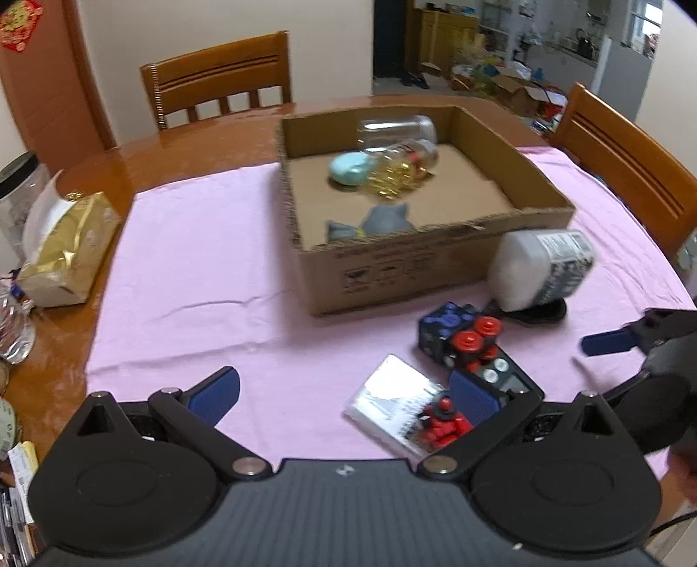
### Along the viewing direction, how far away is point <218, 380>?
0.115 m.

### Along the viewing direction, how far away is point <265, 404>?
0.217 m.

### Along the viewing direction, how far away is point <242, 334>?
0.251 m.

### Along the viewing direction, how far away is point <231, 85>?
0.667 m.

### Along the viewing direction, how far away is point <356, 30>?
1.513 m.

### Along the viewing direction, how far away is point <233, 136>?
0.471 m.

